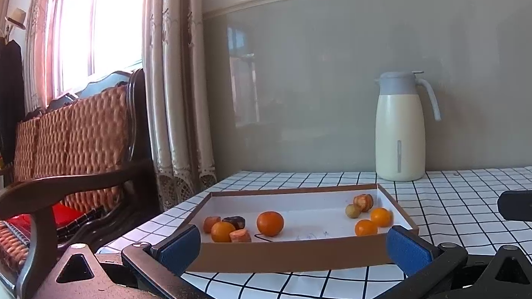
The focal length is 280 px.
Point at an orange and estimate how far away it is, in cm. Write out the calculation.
Position in the image: (270, 222)
Endpoints: (256, 224), (284, 224)
Apparent span = 284 - 256 = 28 px
Physical span ≈ 4.4 cm
Distance from the camera = focal length * physical span / apparent span = 280 * 4.4 / 28 = 44.0 cm
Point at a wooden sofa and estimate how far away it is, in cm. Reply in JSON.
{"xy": [71, 155], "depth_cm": 96.7}
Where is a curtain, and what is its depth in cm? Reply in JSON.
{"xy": [177, 56], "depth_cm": 78.2}
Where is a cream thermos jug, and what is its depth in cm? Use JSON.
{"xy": [401, 129], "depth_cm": 64.5}
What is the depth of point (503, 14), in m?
0.592
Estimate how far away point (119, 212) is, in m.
0.805
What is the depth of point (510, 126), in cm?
65.5
